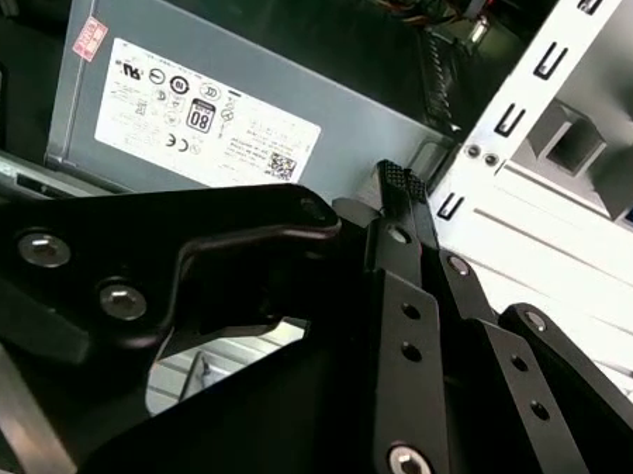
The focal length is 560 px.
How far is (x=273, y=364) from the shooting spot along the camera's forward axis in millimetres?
83

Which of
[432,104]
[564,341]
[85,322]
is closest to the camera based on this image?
[85,322]

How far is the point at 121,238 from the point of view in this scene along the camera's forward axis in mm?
86

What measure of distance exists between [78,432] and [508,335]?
71mm

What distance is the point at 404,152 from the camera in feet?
0.672

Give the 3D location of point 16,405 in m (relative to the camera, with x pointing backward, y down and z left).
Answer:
(-0.073, 0.021, 0.038)

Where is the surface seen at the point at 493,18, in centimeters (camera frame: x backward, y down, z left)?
(-18.1, -7.3, -5.9)

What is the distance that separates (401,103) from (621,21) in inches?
7.62

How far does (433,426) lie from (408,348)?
0.054 ft

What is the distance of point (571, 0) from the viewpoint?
154 millimetres

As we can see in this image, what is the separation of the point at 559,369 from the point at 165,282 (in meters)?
0.075

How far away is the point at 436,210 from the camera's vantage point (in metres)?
0.201

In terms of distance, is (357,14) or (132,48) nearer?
(132,48)

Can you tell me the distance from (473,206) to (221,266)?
0.407 feet

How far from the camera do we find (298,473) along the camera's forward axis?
0.221 feet

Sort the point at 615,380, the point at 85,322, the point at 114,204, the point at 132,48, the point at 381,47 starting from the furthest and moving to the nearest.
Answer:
the point at 615,380 → the point at 381,47 → the point at 132,48 → the point at 114,204 → the point at 85,322

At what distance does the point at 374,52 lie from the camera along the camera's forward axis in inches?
9.47

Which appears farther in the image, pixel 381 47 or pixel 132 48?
pixel 381 47

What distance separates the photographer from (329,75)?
197 millimetres

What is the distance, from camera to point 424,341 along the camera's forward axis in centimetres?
8.8

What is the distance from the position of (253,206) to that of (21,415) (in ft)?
0.170

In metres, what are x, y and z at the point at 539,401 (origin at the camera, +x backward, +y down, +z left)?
(-0.084, 0.026, -0.035)

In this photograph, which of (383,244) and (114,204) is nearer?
(114,204)
